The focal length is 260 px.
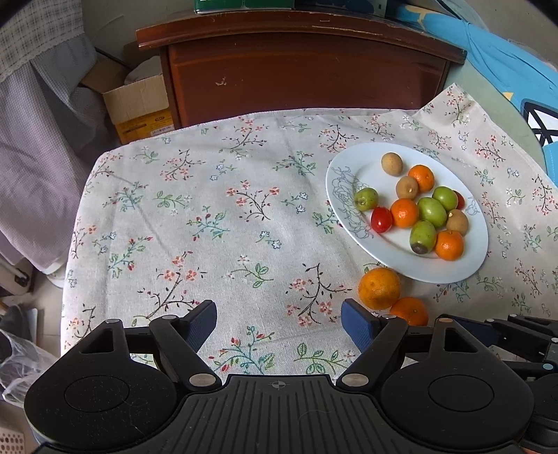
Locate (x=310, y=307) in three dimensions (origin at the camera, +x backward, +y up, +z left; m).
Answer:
(-0.202, -0.052, -0.024)

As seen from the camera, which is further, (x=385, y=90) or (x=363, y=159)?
(x=385, y=90)

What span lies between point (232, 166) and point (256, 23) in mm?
179

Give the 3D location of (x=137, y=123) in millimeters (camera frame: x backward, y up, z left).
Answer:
(-413, 228, 275)

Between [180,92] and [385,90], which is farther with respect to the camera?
[385,90]

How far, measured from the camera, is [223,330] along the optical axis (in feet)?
0.616

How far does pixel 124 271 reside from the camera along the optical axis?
0.209 meters

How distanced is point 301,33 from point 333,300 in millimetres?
311

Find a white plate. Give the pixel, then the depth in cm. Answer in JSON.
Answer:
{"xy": [453, 272], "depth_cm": 20.7}

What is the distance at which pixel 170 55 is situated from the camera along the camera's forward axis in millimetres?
240

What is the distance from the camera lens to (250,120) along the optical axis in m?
0.334

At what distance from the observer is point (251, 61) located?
0.274 metres

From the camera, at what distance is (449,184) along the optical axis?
0.932 ft

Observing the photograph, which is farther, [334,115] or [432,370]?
[334,115]

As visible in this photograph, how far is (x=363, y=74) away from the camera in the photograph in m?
0.315

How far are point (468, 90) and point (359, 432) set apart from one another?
0.499 metres

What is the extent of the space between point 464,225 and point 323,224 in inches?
6.17

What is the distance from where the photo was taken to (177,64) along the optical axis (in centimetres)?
25.1

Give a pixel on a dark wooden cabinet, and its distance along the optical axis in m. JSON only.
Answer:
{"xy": [303, 70], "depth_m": 0.299}

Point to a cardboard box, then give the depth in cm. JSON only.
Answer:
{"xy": [139, 104], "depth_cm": 37.4}
